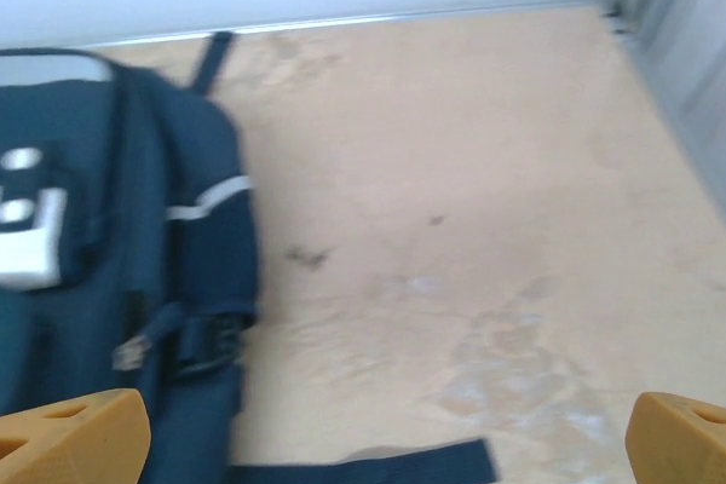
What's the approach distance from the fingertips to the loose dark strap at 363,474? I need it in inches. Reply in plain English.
Projected onto the approach axis, the distance from the fingertips to the loose dark strap at 363,474 comes to 4.4 inches.

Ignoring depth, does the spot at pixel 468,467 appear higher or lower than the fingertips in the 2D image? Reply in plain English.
In the 2D image, the spot at pixel 468,467 appears lower than the fingertips.

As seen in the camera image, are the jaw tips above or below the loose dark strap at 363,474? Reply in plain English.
The jaw tips appear above the loose dark strap at 363,474 in the camera image.

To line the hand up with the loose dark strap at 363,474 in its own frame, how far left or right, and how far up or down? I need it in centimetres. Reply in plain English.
The sideways and vertical offset from the gripper's axis to the loose dark strap at 363,474 is 1.3 centimetres left and 16.7 centimetres down.

